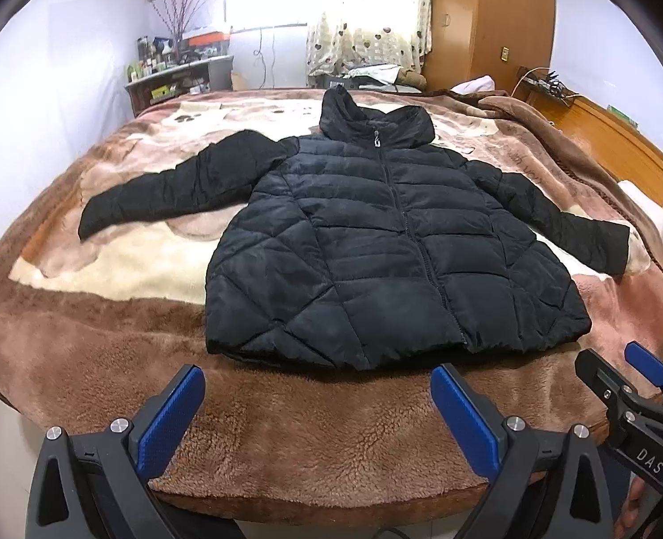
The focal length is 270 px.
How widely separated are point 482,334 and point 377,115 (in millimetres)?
712

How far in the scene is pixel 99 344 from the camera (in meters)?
0.220

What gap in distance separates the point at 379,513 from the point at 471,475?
0.295ft

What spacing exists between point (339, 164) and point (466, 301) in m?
0.340

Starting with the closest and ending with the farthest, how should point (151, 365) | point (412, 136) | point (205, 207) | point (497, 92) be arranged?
point (151, 365)
point (205, 207)
point (412, 136)
point (497, 92)

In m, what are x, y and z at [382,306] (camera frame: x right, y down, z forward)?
(0.050, 0.036, 0.267)

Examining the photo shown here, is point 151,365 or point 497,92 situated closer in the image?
point 151,365

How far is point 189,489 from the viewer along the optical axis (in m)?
0.150

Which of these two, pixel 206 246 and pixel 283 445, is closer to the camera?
pixel 283 445

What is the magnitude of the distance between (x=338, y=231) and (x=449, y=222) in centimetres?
17.1

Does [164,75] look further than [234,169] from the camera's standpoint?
Yes

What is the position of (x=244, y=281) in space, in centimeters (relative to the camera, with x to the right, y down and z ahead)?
(-8.7, 1.2, 26.6)

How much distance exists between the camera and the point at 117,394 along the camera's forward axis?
0.606 feet

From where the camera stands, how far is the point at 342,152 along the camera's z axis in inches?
20.59

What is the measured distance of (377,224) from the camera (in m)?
0.369

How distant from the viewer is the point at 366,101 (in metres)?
1.017

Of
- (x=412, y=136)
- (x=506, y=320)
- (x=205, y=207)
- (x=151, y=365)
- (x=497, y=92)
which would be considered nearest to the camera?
(x=151, y=365)

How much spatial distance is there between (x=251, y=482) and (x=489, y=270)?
348mm

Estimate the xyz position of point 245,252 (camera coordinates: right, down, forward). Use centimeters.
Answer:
(-9.6, -2.0, 29.7)

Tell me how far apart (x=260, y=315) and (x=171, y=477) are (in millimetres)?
175

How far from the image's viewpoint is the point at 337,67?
1.642 meters

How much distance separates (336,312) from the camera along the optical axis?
0.271 m

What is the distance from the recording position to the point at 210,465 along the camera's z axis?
16.8 cm
